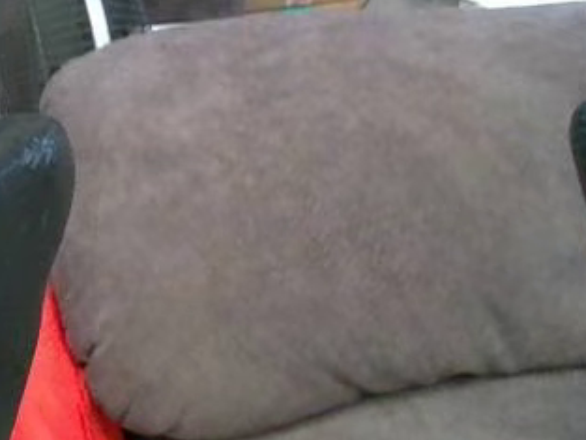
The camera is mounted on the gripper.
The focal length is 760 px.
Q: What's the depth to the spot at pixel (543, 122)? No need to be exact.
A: About 50 cm
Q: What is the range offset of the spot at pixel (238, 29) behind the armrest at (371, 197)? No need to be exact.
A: About 7 cm
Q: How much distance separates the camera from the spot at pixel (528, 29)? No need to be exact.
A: About 56 cm
